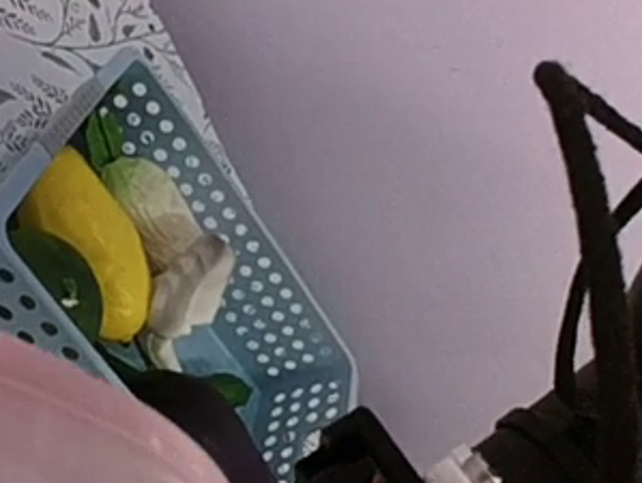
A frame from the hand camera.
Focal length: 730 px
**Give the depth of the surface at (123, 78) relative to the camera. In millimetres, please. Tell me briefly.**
The surface at (123, 78) sits 433 millimetres from the camera.

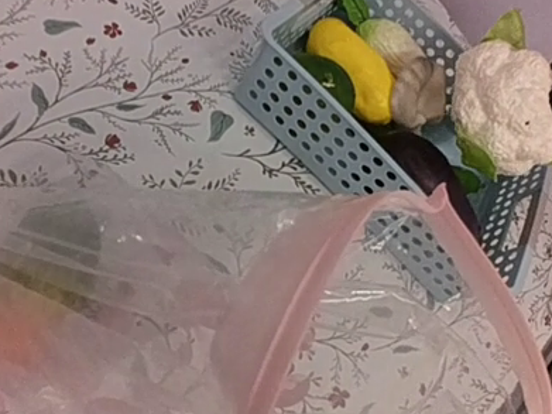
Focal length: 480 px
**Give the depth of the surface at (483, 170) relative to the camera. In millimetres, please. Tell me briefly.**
The surface at (483, 170) sits 385 millimetres from the camera.

